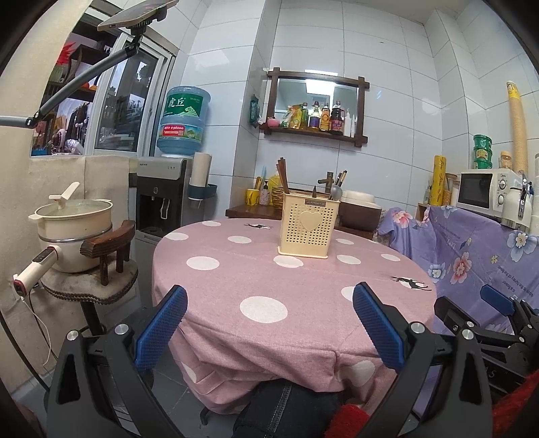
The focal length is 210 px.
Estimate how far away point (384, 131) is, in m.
1.25
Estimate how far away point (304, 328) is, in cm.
25.4
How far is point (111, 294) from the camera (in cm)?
40.5
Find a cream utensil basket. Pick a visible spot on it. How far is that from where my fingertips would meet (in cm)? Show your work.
Where the fingertips would meet: pixel (269, 280), depth ≈ 13.1 cm
Cream utensil basket: pixel (307, 222), depth ≈ 51.1 cm
Ahead = object depth − fingertip depth = 51.1 − 13.1 = 38.0 cm
Right of the fingertips ≈ 9.5 cm
Down from the fingertips ≈ -4.4 cm
Distance = √(ahead² + right² + down²) = √(38.0² + 9.5² + (-4.4)²) = 39.4 cm
